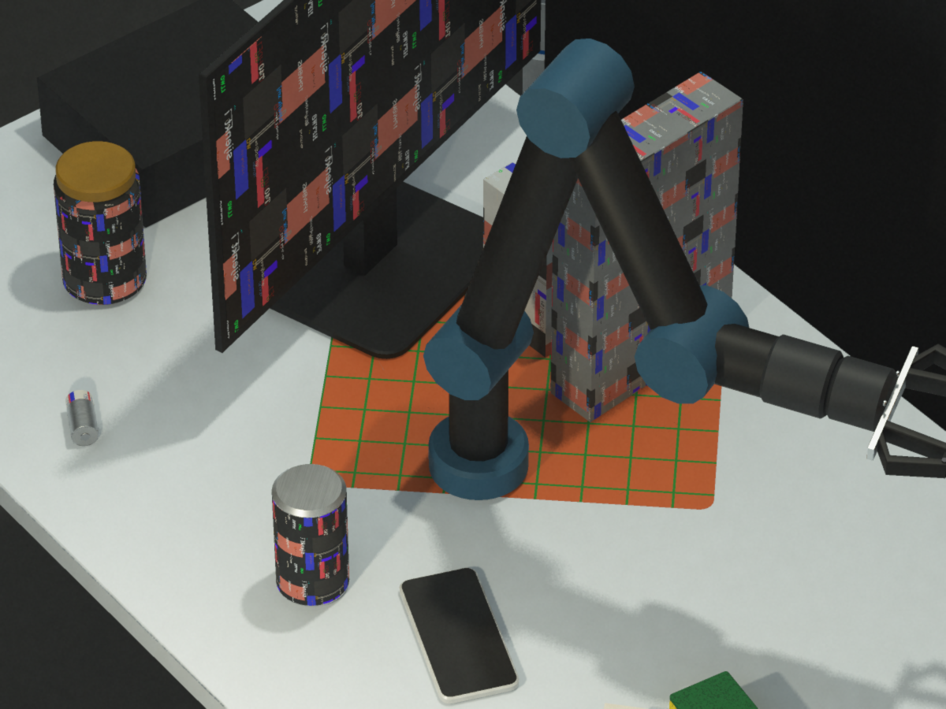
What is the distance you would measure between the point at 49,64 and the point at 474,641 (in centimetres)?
216.2

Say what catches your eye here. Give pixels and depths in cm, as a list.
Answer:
- can (310, 534): 362.5 cm
- battery (82, 417): 383.4 cm

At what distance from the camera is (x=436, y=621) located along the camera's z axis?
144.42 inches

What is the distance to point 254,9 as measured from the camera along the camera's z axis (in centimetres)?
431.9

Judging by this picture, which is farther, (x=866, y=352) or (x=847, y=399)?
(x=866, y=352)

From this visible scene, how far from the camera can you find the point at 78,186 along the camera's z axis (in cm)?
388.8

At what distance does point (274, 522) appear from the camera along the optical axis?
143.51 inches

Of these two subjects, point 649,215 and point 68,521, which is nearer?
point 649,215

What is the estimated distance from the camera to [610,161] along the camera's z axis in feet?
11.287

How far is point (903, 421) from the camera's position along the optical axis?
386.6 cm

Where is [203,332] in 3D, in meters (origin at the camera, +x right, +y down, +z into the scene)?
(-0.258, -0.022, 3.957)

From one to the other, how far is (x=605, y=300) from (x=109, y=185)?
49.0 cm

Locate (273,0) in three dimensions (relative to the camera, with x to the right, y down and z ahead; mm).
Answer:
(-209, -372, 4329)

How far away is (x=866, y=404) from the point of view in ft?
11.269

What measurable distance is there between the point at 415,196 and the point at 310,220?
267 mm

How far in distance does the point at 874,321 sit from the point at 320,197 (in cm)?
81.3

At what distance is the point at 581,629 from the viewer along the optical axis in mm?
3673

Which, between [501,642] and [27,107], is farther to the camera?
[27,107]
